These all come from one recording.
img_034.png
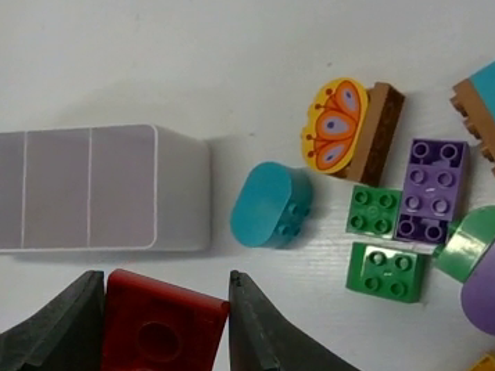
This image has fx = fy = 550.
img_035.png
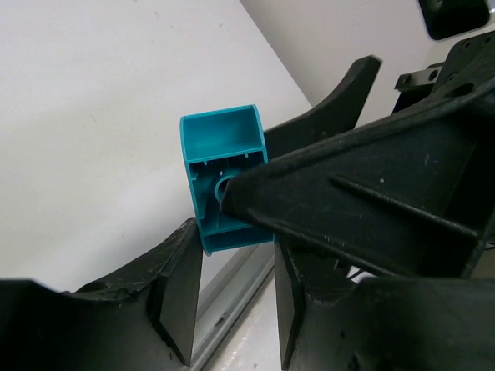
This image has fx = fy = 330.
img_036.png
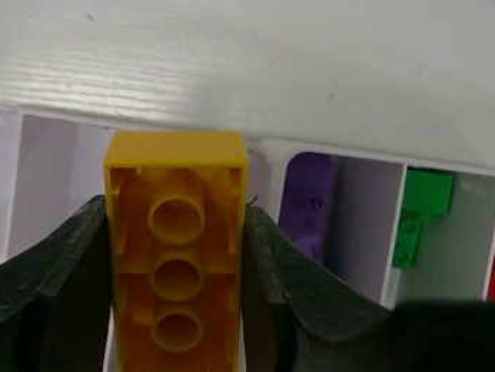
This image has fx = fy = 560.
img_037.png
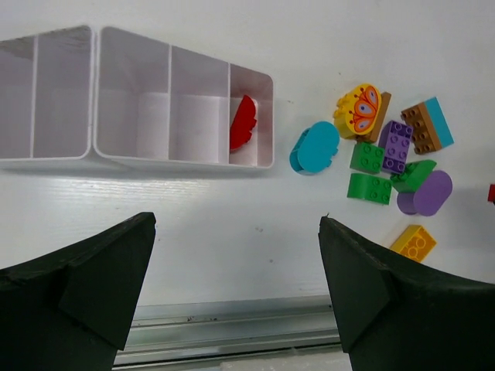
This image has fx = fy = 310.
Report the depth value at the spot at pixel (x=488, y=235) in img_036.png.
~9.5 inches
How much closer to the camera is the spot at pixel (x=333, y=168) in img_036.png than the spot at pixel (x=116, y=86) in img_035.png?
5.3 inches
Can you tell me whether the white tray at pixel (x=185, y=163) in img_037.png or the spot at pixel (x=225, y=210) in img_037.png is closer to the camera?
the white tray at pixel (x=185, y=163) in img_037.png
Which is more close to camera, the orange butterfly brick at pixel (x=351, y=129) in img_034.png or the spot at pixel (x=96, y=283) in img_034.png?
the spot at pixel (x=96, y=283) in img_034.png
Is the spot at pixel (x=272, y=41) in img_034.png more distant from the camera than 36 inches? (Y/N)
N
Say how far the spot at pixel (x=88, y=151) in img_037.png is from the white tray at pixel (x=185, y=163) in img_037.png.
~3.1 inches
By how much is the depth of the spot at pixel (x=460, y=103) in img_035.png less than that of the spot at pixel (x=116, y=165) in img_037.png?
6.9 inches
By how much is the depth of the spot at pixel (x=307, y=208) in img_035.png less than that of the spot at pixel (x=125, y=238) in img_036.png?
1.1 inches
